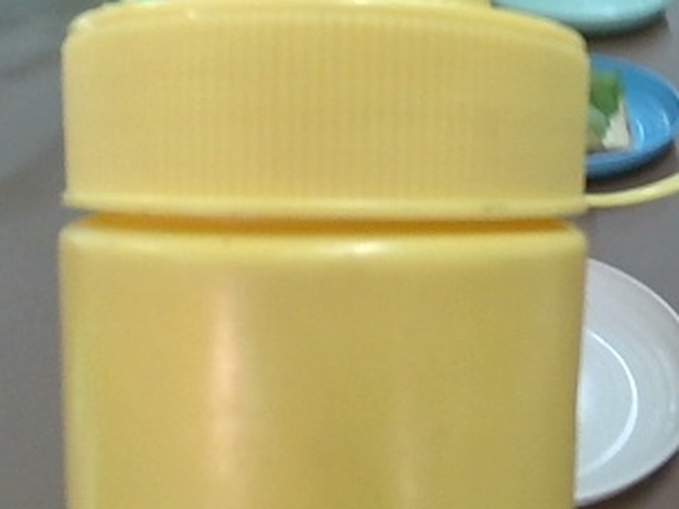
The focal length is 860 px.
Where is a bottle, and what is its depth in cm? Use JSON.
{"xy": [324, 264], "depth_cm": 7.5}
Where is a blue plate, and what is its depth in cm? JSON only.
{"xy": [653, 100], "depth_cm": 69.7}
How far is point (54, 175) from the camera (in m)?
0.664
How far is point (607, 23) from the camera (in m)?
0.860
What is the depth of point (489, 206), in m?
0.082
